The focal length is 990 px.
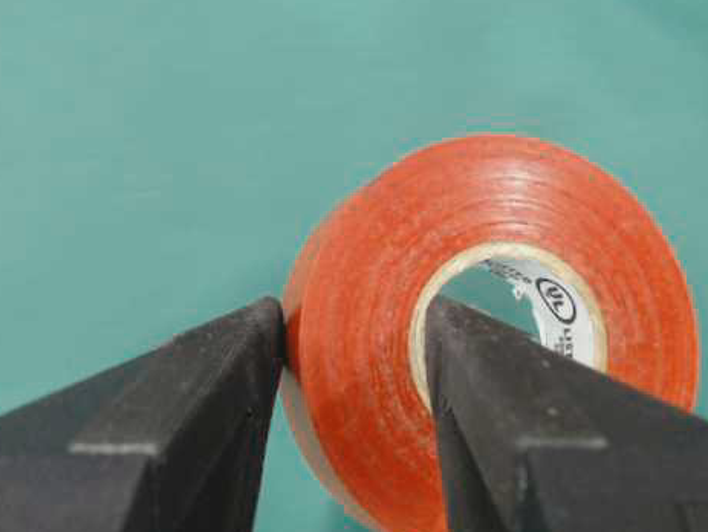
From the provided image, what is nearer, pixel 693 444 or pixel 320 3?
pixel 693 444

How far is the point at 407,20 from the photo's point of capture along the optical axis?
240mm

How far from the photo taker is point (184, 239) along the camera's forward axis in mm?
218

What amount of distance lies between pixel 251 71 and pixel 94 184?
44mm

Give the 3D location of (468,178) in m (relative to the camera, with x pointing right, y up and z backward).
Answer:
(0.018, 0.014, -0.159)

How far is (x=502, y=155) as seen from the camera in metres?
0.162

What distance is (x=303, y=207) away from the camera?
0.226 meters

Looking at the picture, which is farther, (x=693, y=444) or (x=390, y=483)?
(x=390, y=483)

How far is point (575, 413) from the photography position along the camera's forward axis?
0.322 feet

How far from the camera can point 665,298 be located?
165 mm

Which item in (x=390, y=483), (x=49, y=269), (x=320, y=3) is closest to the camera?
(x=390, y=483)

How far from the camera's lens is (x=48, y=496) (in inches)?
3.19

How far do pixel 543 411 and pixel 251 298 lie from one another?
127 mm

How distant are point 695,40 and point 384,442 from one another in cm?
16.6

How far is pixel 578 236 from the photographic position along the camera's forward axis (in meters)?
0.162

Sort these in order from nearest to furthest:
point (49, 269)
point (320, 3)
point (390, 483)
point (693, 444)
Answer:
1. point (693, 444)
2. point (390, 483)
3. point (49, 269)
4. point (320, 3)

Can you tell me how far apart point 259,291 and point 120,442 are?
12.8cm

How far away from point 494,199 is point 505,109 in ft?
0.294

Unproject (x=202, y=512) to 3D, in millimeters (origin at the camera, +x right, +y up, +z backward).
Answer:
(-18, -29, -117)

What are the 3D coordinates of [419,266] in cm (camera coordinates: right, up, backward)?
(1.0, 0.0, -15.4)

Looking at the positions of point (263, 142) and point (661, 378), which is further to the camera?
point (263, 142)

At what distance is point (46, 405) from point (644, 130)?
0.190m

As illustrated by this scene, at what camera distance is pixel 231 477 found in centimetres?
12.8
